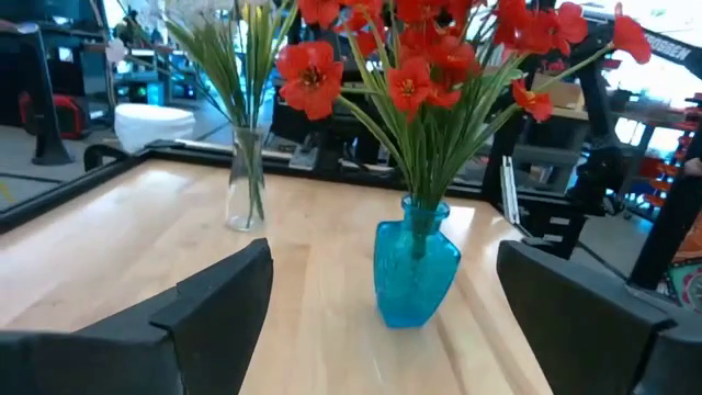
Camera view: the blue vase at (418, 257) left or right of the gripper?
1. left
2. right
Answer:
2. right
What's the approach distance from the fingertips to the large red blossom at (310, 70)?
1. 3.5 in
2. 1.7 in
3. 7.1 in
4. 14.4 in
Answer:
3. 7.1 in
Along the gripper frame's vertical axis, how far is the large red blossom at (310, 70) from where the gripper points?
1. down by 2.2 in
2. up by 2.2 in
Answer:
2. up by 2.2 in
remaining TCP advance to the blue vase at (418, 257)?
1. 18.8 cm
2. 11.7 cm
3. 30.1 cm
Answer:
1. 18.8 cm
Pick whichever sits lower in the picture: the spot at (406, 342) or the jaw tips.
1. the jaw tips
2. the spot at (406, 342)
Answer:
2. the spot at (406, 342)
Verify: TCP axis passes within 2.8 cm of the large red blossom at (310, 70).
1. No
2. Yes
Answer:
1. No
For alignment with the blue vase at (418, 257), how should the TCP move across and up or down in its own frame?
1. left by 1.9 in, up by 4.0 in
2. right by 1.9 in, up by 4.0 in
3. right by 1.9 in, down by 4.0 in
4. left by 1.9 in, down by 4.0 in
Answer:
3. right by 1.9 in, down by 4.0 in
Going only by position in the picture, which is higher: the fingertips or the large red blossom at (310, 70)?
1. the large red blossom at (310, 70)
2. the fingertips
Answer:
1. the large red blossom at (310, 70)
